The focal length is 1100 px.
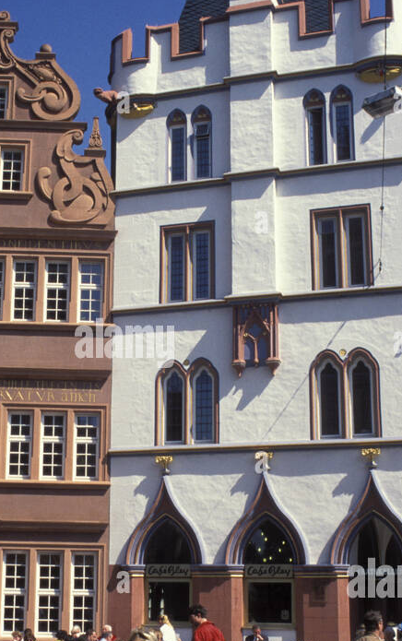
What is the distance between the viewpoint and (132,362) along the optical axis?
99.2 ft

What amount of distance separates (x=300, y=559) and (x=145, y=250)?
375 inches

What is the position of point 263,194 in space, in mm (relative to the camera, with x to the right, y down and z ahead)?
(1664, -3396, 30226)

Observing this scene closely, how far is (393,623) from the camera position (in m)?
27.0

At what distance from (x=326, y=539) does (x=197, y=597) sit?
374 centimetres

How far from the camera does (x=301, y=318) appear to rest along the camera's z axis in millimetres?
29370

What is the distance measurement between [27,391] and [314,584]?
29.7 ft

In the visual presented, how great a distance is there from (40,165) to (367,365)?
10811mm

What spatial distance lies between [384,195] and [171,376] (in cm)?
741

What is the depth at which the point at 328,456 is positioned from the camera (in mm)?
28089

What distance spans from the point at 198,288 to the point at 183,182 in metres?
3.06

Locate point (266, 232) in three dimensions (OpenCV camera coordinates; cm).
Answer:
(175, -233, 2987)

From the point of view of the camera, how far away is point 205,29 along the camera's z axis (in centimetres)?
3250

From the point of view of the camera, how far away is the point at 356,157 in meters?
30.2

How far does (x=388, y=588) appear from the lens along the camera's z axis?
89.4 ft

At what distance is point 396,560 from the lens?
27.4 meters

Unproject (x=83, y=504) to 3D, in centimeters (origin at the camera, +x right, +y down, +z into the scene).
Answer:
(-311, 489, 2890)
